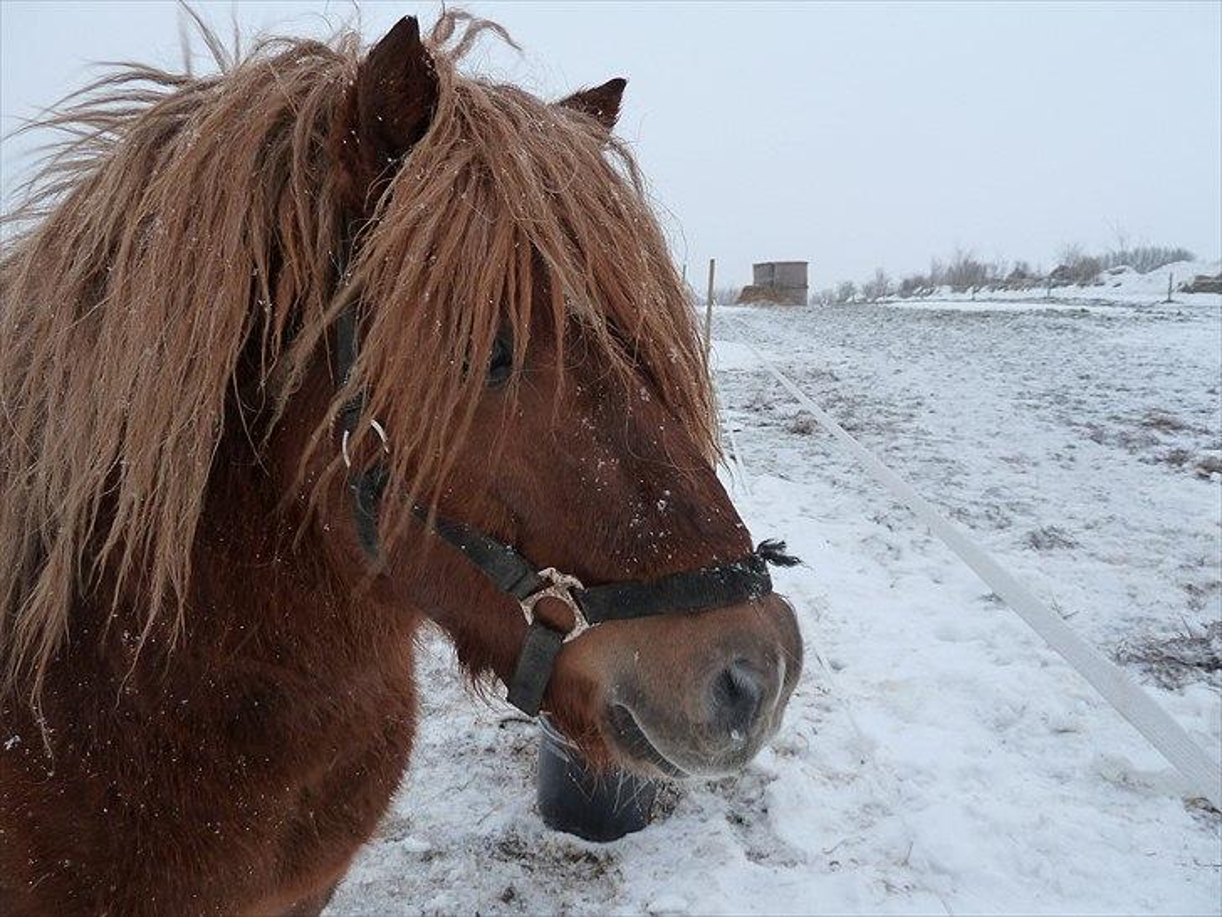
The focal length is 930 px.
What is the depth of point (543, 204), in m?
0.621
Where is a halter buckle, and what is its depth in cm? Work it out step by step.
Location: (561, 593)
Opposite edges: (539, 571), (584, 630)
Span in pixels = √((584 − 539)² + (630 − 571)²) = 74 px
True span ≈ 4.8 cm
Depth = focal length × true span / span in pixels = 930 × 4.8 / 74 = 60.3 cm
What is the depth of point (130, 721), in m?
0.665
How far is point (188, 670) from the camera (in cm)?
67.9
